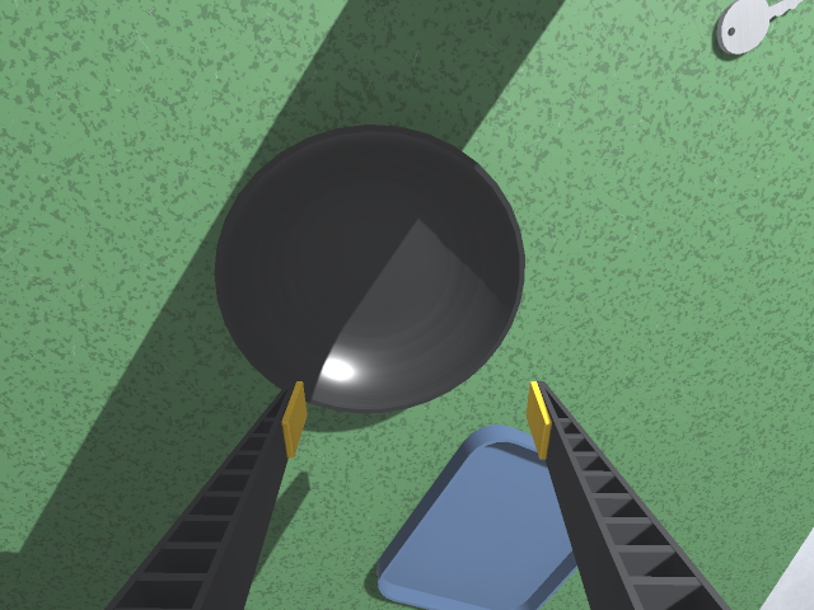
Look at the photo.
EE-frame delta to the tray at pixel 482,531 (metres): 0.056 right; 0.228 down; 0.127 forward
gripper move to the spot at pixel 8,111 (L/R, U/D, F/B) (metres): 0.194 left; 0.088 up; 0.102 forward
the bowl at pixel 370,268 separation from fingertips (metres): 0.123
